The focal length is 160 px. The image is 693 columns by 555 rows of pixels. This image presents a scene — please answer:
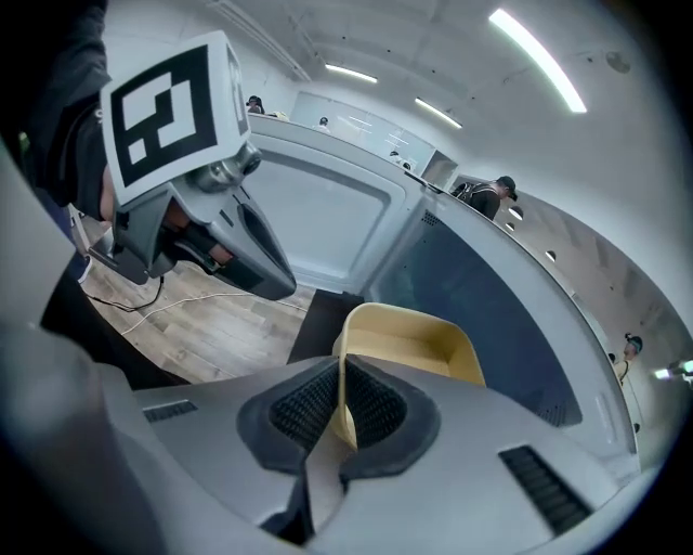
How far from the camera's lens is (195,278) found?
929 millimetres

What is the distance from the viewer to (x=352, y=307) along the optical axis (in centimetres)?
33.6

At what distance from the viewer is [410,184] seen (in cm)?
19.5

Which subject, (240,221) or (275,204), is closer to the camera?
(240,221)

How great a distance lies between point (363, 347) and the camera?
0.489ft

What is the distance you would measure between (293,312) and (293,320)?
60 millimetres

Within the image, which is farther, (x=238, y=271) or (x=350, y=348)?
(x=350, y=348)

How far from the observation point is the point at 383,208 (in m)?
0.225

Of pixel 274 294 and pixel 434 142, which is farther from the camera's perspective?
pixel 434 142

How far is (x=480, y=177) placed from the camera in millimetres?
2910

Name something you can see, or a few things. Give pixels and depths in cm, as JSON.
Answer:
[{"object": "rounded beige food container", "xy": [417, 338], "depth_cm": 16.4}]

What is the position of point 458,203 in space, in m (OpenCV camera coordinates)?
(0.135, -0.086, 0.161)

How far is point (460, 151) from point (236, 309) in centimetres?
601.7

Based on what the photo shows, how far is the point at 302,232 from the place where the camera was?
0.822 ft

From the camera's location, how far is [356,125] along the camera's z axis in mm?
3504

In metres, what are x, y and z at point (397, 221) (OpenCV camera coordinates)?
(0.081, -0.081, 0.233)

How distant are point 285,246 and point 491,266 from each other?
0.281 metres
